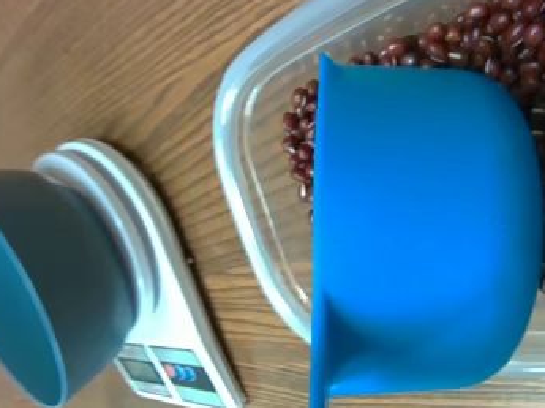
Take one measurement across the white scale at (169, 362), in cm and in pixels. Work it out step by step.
True span ≈ 21.7 cm
Edge pixels: (78, 139), (192, 407)
Apparent span = sqrt((192 - 78)^2 + (407 - 139)^2) = 291 px
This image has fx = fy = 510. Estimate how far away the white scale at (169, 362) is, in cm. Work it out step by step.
Depth = focal length * true span / apparent span = 510 * 21.7 / 291 = 38.0 cm
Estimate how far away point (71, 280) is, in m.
0.293
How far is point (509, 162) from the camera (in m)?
0.103
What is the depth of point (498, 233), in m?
0.101
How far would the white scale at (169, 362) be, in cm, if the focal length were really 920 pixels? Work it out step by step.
Depth = focal length * true span / apparent span = 920 * 21.7 / 291 = 68.6 cm
